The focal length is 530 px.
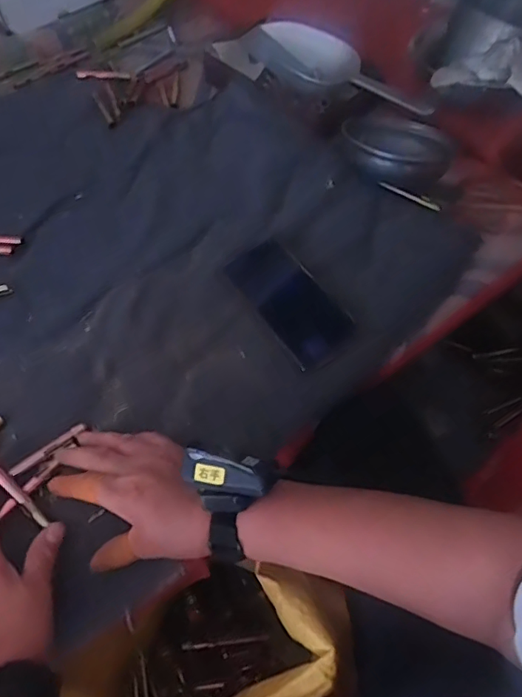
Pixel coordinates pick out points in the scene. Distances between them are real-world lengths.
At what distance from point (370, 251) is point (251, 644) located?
1.560ft

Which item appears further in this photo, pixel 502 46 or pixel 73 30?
pixel 73 30

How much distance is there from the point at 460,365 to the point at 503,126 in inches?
19.77

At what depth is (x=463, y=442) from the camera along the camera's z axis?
1.010m

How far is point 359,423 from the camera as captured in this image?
0.518 metres

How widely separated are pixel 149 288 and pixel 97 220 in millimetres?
140

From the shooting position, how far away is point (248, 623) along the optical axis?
0.629 metres

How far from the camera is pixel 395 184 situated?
2.193ft

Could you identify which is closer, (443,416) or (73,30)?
(73,30)

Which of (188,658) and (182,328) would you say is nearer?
(182,328)

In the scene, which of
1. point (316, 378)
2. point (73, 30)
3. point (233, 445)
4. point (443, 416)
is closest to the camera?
point (233, 445)

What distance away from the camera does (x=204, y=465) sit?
39.4cm

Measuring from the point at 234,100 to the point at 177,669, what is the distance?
2.501 feet

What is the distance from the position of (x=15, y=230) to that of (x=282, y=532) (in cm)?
50.3

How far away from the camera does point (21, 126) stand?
753 mm

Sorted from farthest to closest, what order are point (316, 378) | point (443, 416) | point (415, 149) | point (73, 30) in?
point (443, 416)
point (73, 30)
point (415, 149)
point (316, 378)

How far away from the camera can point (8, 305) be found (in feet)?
1.938

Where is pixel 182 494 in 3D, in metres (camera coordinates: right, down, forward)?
(-0.061, 0.114, 0.413)

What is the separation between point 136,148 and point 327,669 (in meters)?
0.663

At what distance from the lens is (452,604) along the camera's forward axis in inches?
13.37

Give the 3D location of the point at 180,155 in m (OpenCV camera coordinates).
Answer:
(-0.113, -0.269, 0.741)

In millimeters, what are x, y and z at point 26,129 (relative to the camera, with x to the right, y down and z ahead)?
(-331, -310, 751)

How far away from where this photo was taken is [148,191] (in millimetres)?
703
